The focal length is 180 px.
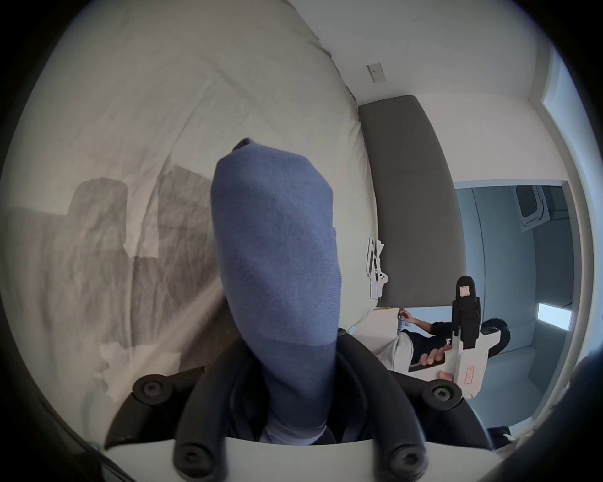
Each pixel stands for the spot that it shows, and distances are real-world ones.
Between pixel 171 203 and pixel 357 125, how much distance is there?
1118mm

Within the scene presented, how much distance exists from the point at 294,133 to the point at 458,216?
94.7 cm

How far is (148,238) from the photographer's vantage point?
95mm

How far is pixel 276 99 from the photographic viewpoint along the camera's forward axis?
0.759 ft

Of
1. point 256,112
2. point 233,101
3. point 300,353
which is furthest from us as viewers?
point 256,112

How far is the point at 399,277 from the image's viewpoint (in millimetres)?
843

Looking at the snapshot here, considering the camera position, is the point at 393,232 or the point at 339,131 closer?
the point at 339,131

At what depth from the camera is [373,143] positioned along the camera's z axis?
1.023 meters

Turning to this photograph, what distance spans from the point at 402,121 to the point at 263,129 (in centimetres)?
123.6

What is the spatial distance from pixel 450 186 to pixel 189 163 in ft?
3.710

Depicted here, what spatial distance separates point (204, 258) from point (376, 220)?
955 mm

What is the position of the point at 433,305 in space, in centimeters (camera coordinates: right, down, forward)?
(67.4, 32.5, 71.7)

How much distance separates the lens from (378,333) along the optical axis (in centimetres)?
85.3

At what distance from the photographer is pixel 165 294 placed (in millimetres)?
102

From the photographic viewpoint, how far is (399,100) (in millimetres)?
935

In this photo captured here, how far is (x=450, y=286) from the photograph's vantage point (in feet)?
2.250

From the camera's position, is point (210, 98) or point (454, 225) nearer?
point (210, 98)

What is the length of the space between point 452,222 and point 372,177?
1.762ft

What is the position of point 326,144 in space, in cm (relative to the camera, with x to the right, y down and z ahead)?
(6.1, -24.2, 40.1)

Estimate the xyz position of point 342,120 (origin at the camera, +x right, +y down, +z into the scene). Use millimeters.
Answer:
(159, -479, 587)

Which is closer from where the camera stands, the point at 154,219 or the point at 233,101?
the point at 154,219

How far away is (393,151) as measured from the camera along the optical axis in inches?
37.07

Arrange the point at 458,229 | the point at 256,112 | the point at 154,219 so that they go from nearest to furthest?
the point at 154,219, the point at 256,112, the point at 458,229
